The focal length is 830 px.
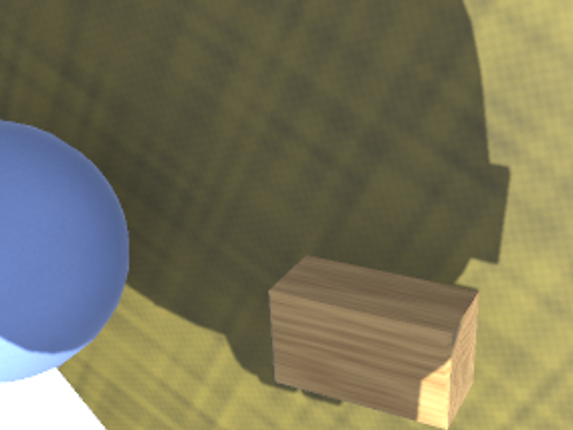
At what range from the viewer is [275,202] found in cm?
18.0

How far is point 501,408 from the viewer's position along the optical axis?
6.78 inches

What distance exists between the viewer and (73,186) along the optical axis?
0.566ft

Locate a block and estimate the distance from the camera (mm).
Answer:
(374,338), 158 mm

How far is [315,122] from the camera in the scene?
0.167 metres
